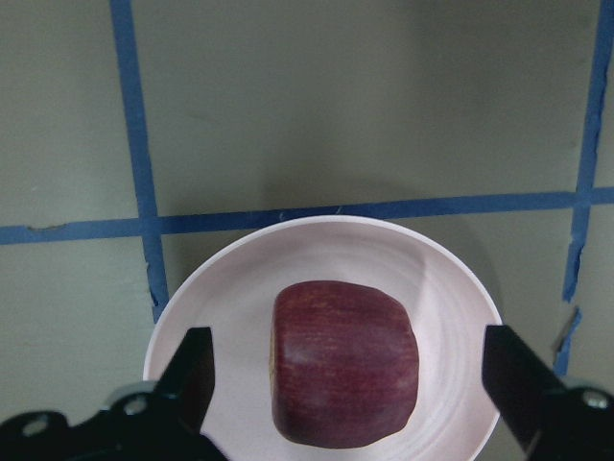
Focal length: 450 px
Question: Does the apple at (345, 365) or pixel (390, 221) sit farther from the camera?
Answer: Pixel (390, 221).

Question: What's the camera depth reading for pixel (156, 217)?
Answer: 23.8 cm.

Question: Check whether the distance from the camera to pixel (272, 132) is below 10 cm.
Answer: No.

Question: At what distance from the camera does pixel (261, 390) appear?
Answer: 26.6 cm.

